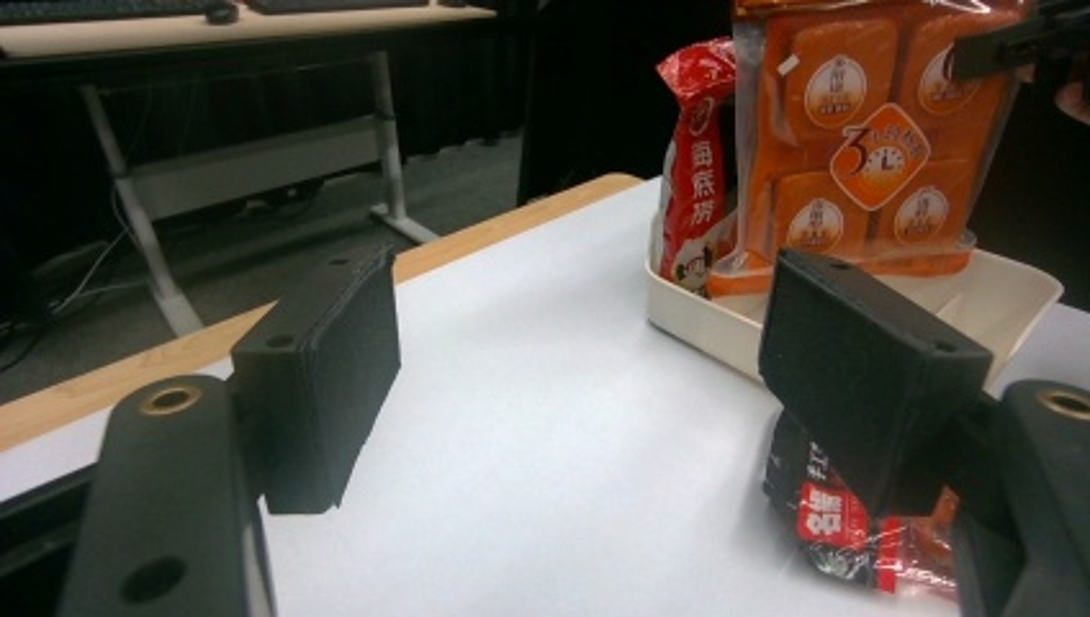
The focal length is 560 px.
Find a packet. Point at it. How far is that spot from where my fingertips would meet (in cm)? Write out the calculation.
Where the fingertips would meet: at (569, 284), depth ≈ 10.8 cm
Packet: at (867, 134), depth ≈ 32.0 cm
Forward = object depth − fingertip depth = 32.0 − 10.8 = 21.2 cm
Right of the fingertips ≈ 18.2 cm
Down from the fingertips ≈ -9.6 cm
Straight-line distance = √(forward² + right² + down²) = √(21.2² + 18.2² + (-9.6)²) = 29.5 cm
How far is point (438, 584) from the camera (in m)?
0.268
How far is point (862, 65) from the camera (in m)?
0.302
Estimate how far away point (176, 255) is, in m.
1.805
